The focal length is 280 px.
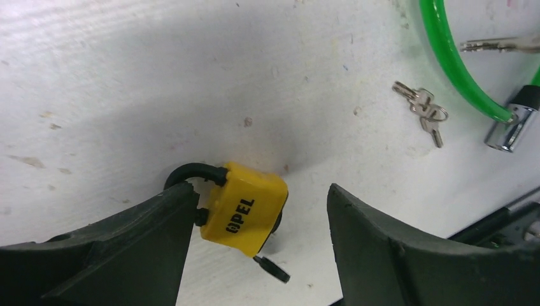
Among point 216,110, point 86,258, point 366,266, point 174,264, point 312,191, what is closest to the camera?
point 86,258

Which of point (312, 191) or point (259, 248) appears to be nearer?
point (259, 248)

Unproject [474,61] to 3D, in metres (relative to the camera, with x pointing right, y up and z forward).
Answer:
(0.162, 0.075, 0.214)

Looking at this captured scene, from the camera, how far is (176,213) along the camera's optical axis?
120mm

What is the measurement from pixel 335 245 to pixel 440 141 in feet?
0.530

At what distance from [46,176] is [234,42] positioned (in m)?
0.115

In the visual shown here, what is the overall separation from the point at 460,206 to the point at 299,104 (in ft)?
0.742

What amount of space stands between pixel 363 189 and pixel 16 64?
0.717 feet

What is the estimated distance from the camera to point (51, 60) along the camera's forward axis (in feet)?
0.389

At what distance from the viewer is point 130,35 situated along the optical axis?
0.126 metres

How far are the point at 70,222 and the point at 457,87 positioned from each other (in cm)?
26.2

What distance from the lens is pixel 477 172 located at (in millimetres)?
270

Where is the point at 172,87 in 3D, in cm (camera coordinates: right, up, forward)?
(-4.9, 3.5, 14.0)

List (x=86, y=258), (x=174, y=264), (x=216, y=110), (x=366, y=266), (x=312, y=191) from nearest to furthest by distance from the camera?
(x=86, y=258) < (x=366, y=266) < (x=174, y=264) < (x=216, y=110) < (x=312, y=191)

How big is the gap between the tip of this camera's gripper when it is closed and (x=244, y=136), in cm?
3.4

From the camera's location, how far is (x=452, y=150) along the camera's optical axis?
9.57 inches

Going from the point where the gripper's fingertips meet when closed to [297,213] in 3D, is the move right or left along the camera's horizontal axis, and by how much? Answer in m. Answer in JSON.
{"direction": "right", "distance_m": 0.026}

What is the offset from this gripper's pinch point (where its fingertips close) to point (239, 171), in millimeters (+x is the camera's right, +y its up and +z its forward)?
(-11, 9, 3)

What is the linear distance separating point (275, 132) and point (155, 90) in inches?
2.84

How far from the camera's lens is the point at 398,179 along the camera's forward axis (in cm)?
23.0

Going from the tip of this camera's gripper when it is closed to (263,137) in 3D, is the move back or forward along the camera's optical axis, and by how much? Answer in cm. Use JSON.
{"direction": "forward", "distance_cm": 2.0}

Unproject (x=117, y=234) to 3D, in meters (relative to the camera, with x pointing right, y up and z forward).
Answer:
(-0.043, -0.022, 0.078)

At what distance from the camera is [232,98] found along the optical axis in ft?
0.506

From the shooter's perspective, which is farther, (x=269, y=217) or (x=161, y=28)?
(x=269, y=217)

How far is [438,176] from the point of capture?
0.818ft

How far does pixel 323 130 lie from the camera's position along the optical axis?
184 millimetres
